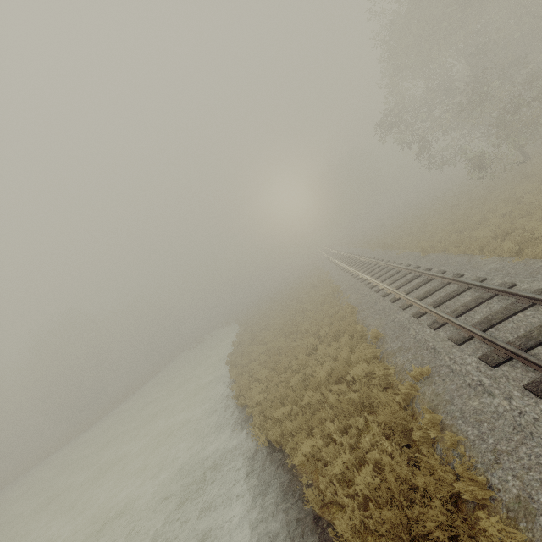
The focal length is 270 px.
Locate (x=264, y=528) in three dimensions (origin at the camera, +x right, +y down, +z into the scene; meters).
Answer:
(-0.15, 5.97, 6.30)

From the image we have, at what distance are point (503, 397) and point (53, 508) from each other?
25818 millimetres

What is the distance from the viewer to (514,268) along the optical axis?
8688mm

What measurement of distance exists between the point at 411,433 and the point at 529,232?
9.92 m

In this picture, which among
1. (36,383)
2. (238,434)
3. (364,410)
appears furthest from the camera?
(36,383)

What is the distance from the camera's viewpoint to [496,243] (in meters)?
11.7

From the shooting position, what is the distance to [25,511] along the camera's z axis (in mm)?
20562

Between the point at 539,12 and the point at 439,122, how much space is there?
8.73 m

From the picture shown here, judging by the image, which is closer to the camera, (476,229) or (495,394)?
(495,394)

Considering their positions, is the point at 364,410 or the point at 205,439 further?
the point at 205,439

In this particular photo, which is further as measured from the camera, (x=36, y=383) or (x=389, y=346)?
(x=36, y=383)

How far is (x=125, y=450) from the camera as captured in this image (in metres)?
19.4

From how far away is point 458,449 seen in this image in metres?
4.53

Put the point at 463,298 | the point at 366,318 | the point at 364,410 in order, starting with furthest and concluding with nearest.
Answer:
the point at 366,318 → the point at 463,298 → the point at 364,410

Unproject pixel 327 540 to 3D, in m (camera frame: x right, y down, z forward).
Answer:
(1.06, 5.10, 5.12)

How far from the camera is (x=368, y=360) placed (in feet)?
28.4

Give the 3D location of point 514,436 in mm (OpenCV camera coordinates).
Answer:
(3843, 2613, 4277)

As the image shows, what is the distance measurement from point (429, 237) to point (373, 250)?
7.06 metres

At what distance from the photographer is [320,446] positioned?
6754 mm

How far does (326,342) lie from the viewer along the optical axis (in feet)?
43.0
